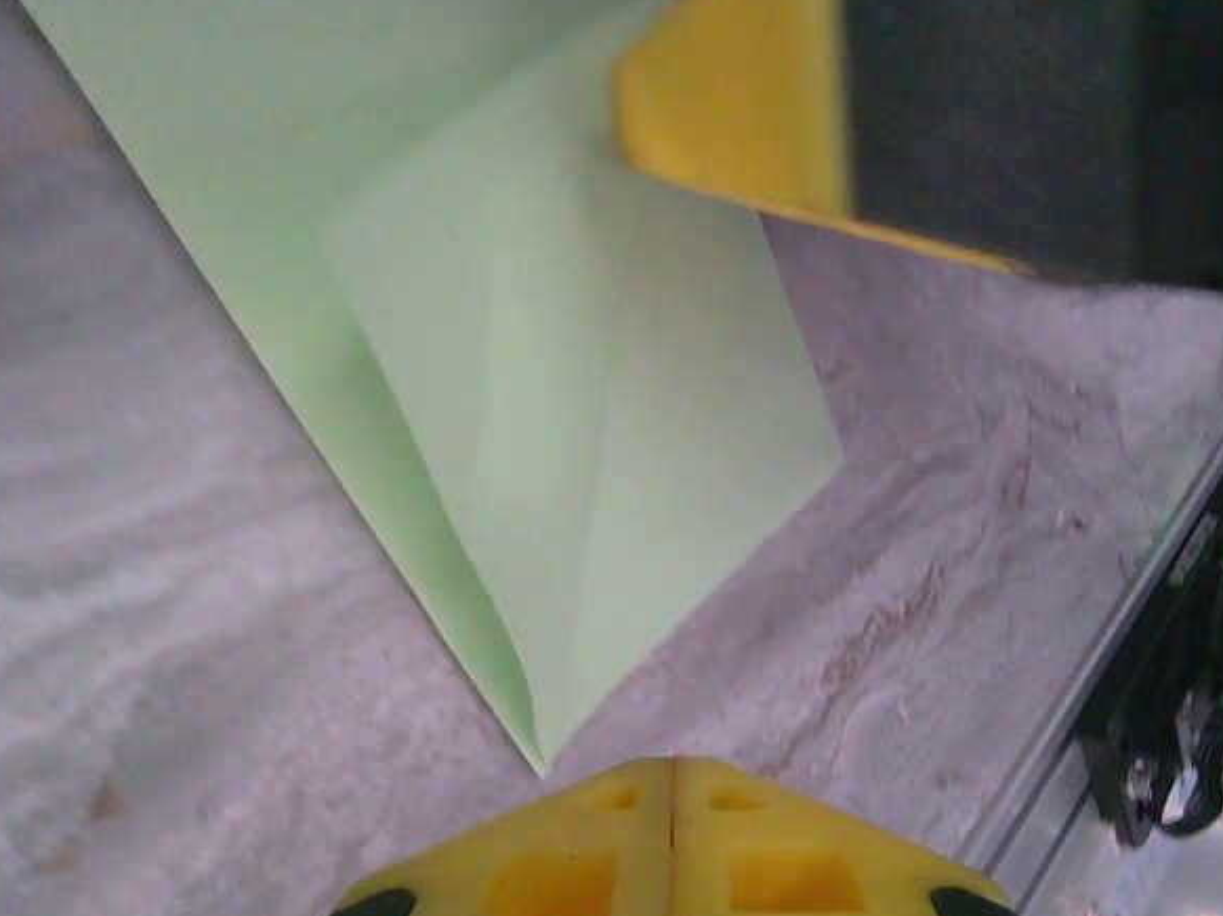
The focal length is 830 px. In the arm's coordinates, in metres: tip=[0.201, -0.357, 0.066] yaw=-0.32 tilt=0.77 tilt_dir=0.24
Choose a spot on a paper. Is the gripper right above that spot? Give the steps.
Paper: at (274, 116)
Spot straight below the gripper: (463, 696)
Gap right in the image ~ -0.027 m
Gap up in the image ~ 0.085 m
Image right, in the arm's axes = (cos(yaw), sin(yaw)) = (cos(-0.32), sin(-0.32)) = (0.949, -0.315)
Image up, in the arm's axes = (-sin(yaw), cos(yaw)) = (0.315, 0.949)
Move = gap right * image right + gap up * image up = -0.027 * (0.949, -0.315) + 0.085 * (0.315, 0.949) = (0.001, 0.089) m
Target = tip + move = (0.201, -0.357) + (0.001, 0.089) = (0.202, -0.268) m
Length of the move = sqrt(0.001**2 + 0.089**2) = 0.089 m
Lined up (within 0.02 m)? 0.089 >= 0.02, so no
